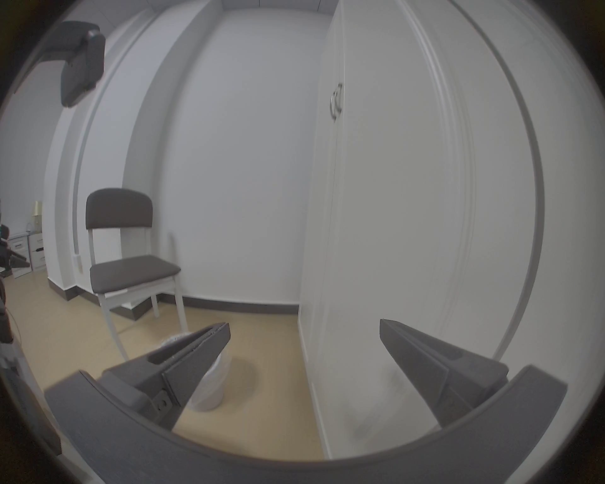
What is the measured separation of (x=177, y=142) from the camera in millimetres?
823

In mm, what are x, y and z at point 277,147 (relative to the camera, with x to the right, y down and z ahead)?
(-156, -594, 931)

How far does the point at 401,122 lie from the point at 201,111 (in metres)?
1.279

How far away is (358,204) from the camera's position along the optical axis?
0.285 m

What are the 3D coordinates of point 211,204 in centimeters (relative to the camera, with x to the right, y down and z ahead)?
(-56.8, -24.0, 93.0)

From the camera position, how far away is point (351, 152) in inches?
12.29

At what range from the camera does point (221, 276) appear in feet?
3.313

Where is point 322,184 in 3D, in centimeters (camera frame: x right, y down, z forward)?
(7.1, -19.6, 53.7)

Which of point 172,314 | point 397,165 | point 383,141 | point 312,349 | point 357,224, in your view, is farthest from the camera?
point 172,314

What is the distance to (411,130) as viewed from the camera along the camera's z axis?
0.145m

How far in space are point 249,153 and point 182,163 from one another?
1.514 ft

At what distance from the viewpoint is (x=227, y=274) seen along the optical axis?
1012 millimetres

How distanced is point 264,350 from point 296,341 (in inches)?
7.65

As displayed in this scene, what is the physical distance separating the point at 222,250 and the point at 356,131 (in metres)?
0.973

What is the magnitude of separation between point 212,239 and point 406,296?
1.064 m

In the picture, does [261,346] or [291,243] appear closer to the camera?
[261,346]

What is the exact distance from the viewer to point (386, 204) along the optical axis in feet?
0.668

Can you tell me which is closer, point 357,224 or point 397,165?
point 397,165

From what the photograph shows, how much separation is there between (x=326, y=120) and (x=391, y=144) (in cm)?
45.6

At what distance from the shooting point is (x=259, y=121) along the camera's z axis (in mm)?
888

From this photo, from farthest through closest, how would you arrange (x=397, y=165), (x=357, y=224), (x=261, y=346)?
(x=261, y=346), (x=357, y=224), (x=397, y=165)

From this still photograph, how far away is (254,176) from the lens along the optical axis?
3.088 ft

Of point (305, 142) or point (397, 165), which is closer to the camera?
point (397, 165)
